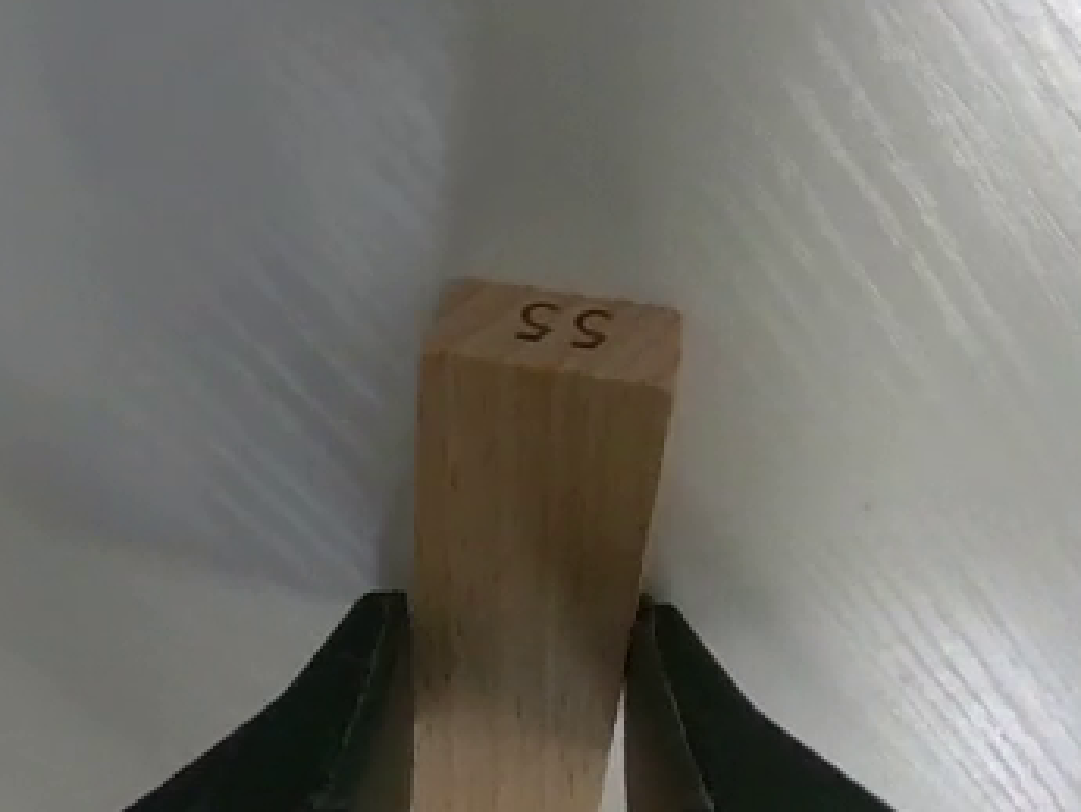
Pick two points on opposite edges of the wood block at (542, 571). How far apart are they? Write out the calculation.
True span ≈ 2.3 cm
Edge pixels: (414, 550), (640, 588)
Span in pixels = √((640 − 414)² + (588 − 550)²) = 229 px
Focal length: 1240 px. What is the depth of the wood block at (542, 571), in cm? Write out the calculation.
Depth = focal length × true span ÷ span in pixels = 1240 × 2.3 ÷ 229 = 12.5 cm
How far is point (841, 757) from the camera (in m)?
0.159
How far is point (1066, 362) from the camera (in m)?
0.122
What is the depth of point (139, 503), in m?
0.149
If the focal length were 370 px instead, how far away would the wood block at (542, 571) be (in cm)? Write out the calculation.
Depth = focal length × true span ÷ span in pixels = 370 × 2.3 ÷ 229 = 3.7 cm
